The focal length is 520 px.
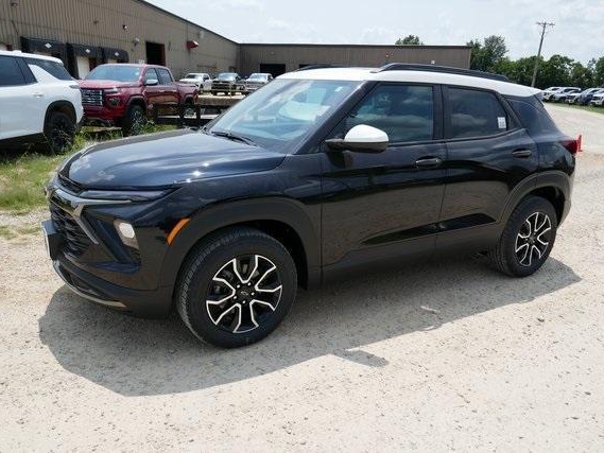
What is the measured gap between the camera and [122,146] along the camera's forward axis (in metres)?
3.65

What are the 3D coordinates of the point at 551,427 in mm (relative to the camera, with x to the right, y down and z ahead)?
(1312, 1055, 2725)

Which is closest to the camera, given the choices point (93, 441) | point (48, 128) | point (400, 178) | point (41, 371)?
point (93, 441)

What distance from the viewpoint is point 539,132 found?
4557 mm

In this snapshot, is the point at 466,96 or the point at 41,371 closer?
the point at 41,371

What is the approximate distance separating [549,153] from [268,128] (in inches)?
99.8

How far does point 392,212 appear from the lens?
12.2 feet

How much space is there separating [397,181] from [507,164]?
1186mm

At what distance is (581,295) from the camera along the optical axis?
4402mm

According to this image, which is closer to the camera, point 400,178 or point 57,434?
point 57,434

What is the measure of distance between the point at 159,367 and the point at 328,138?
1.79 metres

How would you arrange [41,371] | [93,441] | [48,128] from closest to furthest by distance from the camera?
[93,441], [41,371], [48,128]

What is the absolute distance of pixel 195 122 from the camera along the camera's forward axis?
33.6 feet

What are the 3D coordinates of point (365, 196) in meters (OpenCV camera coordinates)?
(0.44, -0.20, 3.55)

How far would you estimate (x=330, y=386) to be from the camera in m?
2.99

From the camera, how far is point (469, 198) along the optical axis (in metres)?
4.11

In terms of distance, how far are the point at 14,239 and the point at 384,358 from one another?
397 cm

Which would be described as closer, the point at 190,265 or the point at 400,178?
the point at 190,265

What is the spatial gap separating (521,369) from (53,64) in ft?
31.1

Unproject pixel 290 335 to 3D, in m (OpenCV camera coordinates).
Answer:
(-0.08, 0.75, 3.54)

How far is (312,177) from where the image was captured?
3321mm

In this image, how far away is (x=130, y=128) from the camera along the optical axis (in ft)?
39.3

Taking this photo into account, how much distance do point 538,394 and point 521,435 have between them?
1.44 feet
